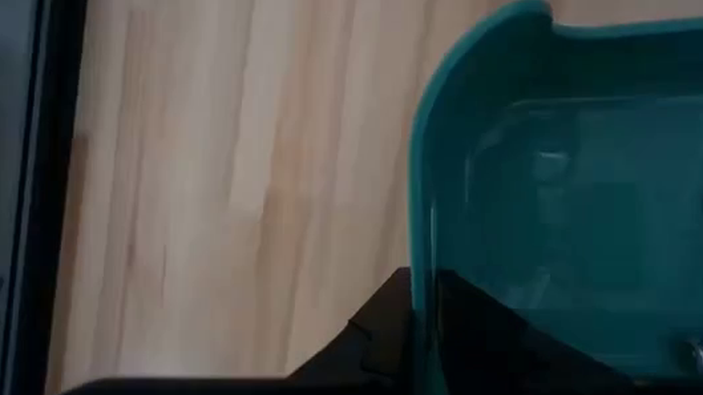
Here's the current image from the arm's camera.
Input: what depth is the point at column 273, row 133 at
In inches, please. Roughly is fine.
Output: ~8 inches
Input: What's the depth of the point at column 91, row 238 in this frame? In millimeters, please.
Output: ~272 millimeters
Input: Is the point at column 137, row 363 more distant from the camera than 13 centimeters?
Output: Yes
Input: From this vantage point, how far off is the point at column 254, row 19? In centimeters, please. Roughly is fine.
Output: ~22 centimeters
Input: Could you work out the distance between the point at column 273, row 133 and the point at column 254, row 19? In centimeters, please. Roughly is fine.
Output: ~6 centimeters
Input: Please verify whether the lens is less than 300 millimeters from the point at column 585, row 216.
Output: Yes
